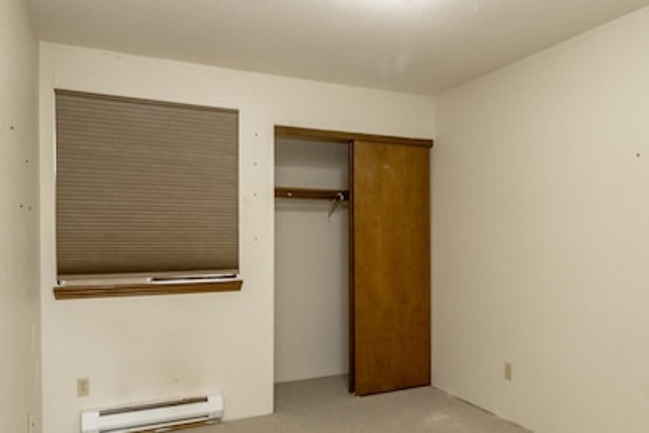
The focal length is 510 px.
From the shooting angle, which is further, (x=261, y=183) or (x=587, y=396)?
(x=261, y=183)

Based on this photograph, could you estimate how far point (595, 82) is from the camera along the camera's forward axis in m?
2.81

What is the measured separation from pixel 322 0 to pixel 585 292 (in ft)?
7.00

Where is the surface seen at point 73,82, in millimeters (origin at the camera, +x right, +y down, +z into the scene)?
(-1505, -801, 3243)

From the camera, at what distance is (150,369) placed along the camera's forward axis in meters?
3.34

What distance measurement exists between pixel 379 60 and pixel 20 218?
2264 mm

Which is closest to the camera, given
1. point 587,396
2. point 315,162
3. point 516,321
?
point 587,396

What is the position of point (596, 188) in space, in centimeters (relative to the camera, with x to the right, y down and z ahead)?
(153, -16, 278)

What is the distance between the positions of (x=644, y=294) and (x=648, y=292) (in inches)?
0.8

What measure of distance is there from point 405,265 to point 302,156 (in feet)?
4.28

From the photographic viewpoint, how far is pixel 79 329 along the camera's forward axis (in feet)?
10.5

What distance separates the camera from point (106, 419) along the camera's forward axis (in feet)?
10.2

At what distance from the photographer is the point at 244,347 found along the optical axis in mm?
3586

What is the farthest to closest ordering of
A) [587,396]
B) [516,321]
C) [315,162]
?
[315,162] > [516,321] > [587,396]

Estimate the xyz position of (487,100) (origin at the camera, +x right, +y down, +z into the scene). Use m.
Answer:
(1.18, -0.84, 3.66)

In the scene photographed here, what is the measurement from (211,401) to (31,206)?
1.63 m

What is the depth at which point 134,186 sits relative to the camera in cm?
332

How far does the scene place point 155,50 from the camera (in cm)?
330

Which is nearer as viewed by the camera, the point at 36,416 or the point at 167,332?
the point at 36,416

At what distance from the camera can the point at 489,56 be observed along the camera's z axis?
3306 millimetres

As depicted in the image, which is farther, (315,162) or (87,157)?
(315,162)

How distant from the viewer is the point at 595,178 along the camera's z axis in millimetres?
2792

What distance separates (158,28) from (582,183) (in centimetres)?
254
